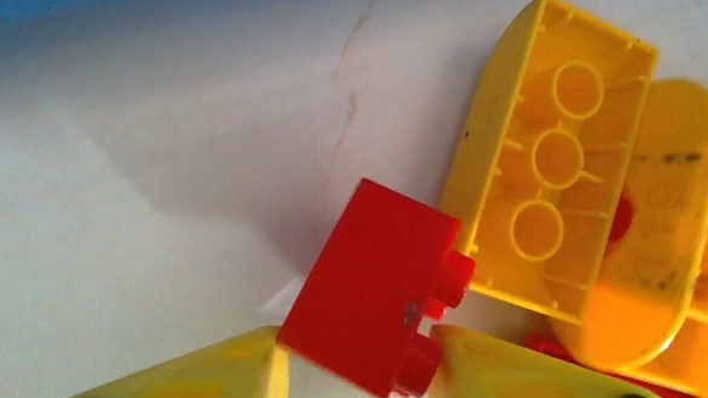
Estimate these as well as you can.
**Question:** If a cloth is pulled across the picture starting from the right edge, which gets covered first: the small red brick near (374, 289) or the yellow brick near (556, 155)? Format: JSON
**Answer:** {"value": "the yellow brick"}

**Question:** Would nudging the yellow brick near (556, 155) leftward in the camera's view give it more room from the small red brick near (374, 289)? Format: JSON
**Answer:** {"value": "no"}

